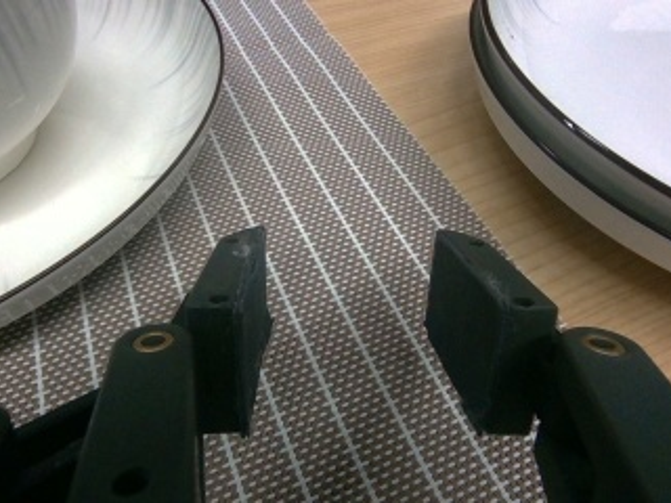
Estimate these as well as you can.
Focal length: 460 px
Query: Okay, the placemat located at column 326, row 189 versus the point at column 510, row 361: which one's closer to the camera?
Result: point at column 510, row 361
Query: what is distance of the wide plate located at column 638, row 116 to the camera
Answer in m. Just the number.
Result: 0.152
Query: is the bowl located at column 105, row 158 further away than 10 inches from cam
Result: no
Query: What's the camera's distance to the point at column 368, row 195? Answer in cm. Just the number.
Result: 14.3
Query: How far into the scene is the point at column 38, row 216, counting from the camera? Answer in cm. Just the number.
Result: 12.6
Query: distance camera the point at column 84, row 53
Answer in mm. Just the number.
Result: 168
